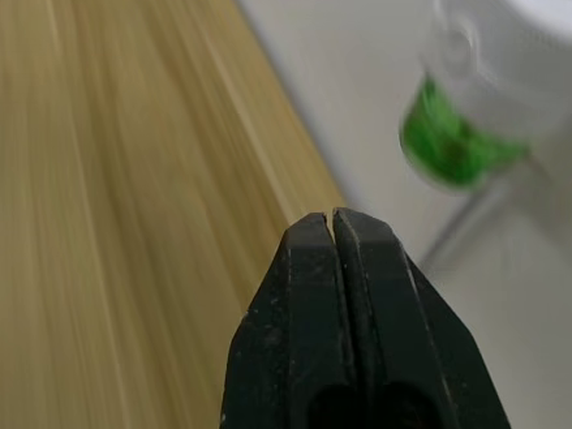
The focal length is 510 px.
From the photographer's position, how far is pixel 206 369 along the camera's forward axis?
0.988ft

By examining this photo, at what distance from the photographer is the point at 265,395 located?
60 millimetres

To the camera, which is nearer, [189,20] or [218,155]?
[218,155]

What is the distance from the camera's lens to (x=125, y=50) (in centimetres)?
46.9

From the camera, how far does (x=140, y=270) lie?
1.080ft

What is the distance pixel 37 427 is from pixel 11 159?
18.8 centimetres

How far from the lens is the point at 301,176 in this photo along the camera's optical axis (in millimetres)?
416

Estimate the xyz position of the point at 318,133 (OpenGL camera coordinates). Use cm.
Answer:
(2.8, 7.0, -43.8)

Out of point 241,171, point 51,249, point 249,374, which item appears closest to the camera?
point 249,374

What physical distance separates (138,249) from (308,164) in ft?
0.518

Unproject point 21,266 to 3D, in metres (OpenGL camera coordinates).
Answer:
(-0.160, -0.031, -0.312)

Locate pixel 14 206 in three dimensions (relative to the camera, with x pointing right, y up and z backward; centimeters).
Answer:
(-17.9, 0.5, -33.7)

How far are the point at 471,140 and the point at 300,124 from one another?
30.3 cm

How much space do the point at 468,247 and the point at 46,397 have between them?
238 mm

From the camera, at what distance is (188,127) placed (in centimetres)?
42.3

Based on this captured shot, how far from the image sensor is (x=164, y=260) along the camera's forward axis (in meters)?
0.339

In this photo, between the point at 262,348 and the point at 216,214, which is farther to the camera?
the point at 216,214

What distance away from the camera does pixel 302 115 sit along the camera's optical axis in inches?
18.05

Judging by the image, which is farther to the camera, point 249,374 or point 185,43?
point 185,43

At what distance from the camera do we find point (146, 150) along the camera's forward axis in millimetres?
396

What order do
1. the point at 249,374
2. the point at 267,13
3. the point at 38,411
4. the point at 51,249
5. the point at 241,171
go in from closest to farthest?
the point at 249,374
the point at 38,411
the point at 51,249
the point at 241,171
the point at 267,13

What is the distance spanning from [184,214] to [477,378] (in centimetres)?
31.8
